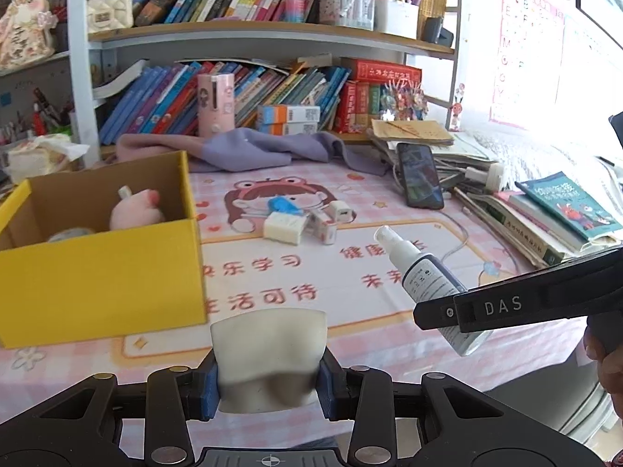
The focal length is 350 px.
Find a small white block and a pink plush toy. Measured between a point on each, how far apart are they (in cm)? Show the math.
Small white block: pixel (280, 226), depth ≈ 47.2 cm
Pink plush toy: pixel (137, 209), depth ≈ 40.5 cm
Difference in the image plane ≈ 17.9 cm
Depth difference = 47.2 − 40.5 = 6.7 cm
Total distance = √(difference in the image plane² + depth difference²) = √(17.9² + 6.7²) = 19.1 cm
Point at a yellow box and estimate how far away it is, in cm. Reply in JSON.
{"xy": [106, 283], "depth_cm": 28.7}
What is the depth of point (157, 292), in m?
0.310
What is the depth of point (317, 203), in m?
0.596
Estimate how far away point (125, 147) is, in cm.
65.6
